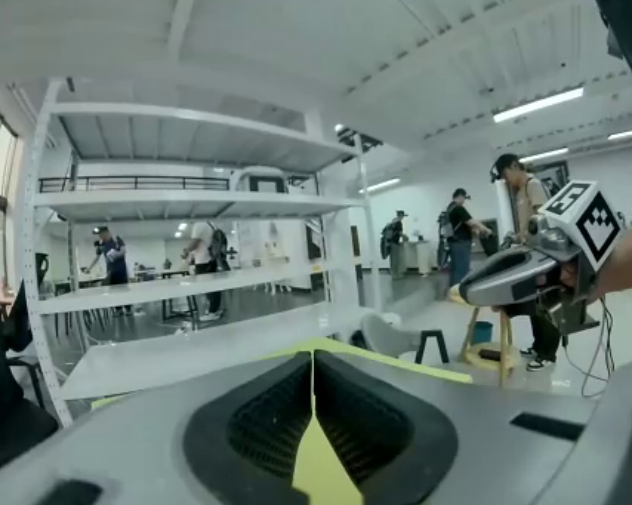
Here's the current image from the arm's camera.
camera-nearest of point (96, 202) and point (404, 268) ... point (96, 202)
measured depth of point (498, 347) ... 1.26 m
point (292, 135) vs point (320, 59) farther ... point (320, 59)
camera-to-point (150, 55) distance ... 1.11 m
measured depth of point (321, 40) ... 1.47 m
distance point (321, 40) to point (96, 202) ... 2.04 m
